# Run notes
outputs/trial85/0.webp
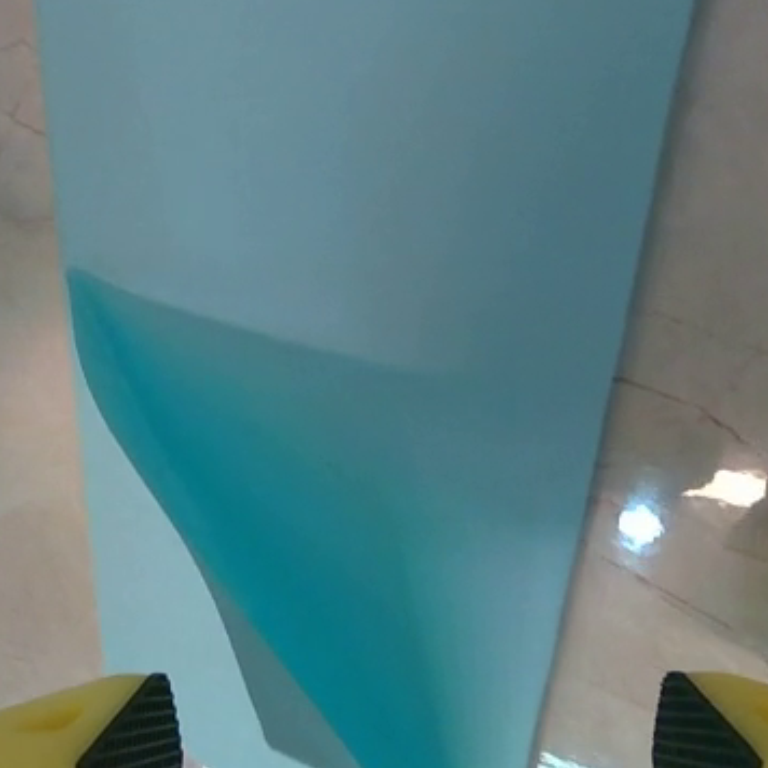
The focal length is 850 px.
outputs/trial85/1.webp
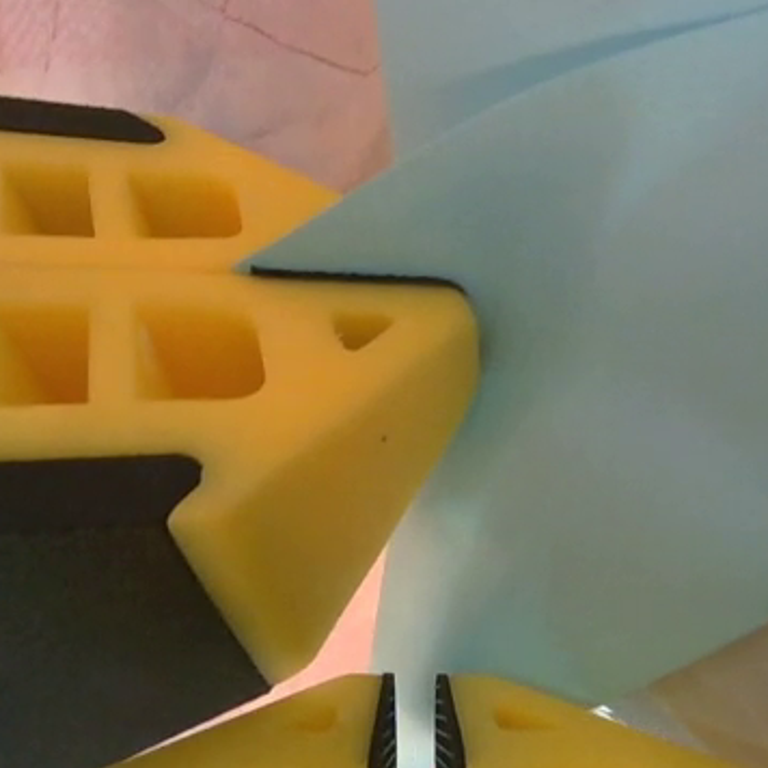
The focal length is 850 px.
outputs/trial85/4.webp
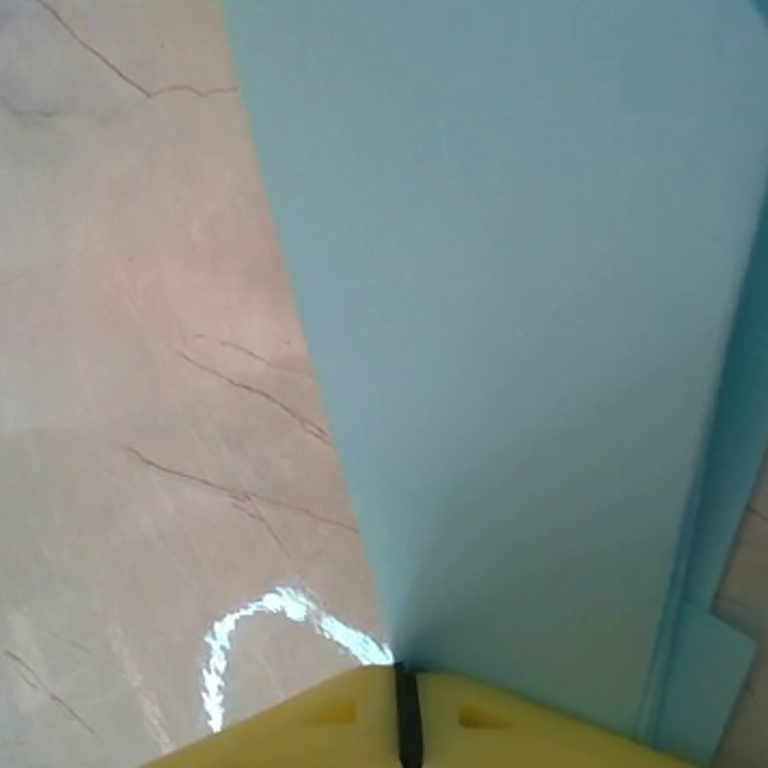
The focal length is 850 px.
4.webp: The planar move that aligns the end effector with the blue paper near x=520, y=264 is 0.9cm right and 5.0cm up.
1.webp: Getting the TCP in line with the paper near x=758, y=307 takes 2.7cm right and 4.9cm up.
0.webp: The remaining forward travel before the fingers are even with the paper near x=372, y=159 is 4.0cm.
